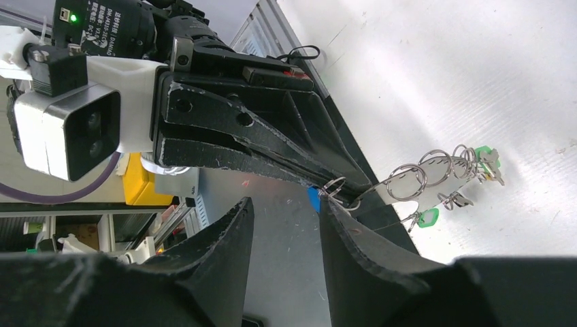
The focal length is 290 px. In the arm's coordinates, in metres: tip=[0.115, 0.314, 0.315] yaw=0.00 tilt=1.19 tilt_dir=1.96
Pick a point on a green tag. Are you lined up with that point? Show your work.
Green tag: pixel (425, 223)
Spot straight below the gripper: (456, 205)
Offset right in the image ≈ -0.040 m
Offset up in the image ≈ -0.022 m
Image right, in the arm's axes = (cos(yaw), sin(yaw)) = (cos(0.00), sin(0.00)) = (1.000, 0.000)
Image up, in the arm's axes = (-sin(yaw), cos(yaw)) = (0.000, 1.000)
Move = offset right * image right + offset up * image up = -0.040 * (1.000, 0.000) + (-0.022) * (0.000, 1.000) = (-0.040, -0.022) m
New position = tip + move = (0.115, 0.314) + (-0.040, -0.022) = (0.075, 0.292) m
Distance to move = sqrt((-0.040)^2 + (-0.022)^2) = 0.046 m
Lined up (within 0.02 m)? 0.046 >= 0.02, so no
